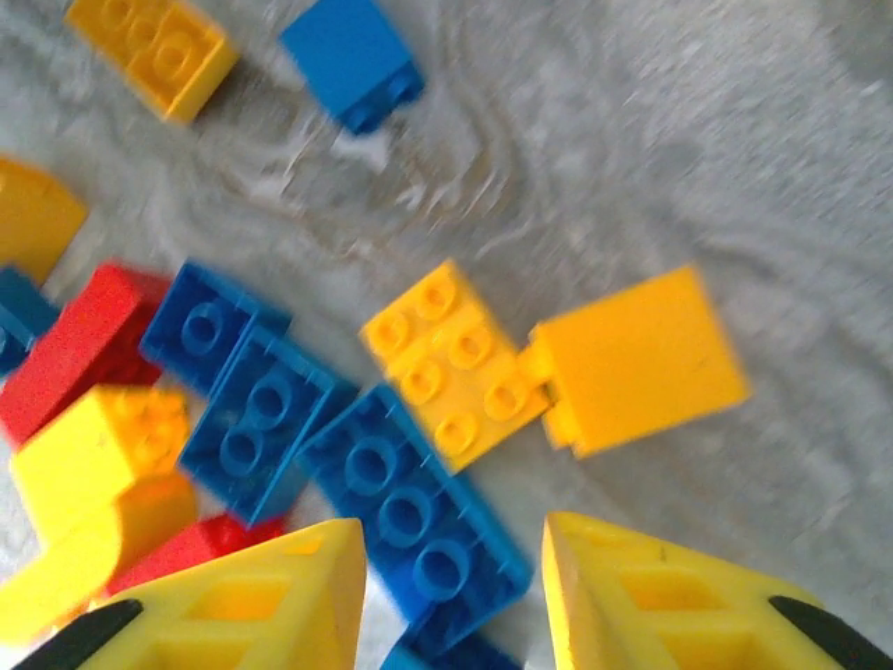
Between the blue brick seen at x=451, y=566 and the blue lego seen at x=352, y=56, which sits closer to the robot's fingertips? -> blue brick
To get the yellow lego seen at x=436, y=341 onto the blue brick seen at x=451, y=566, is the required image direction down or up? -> down
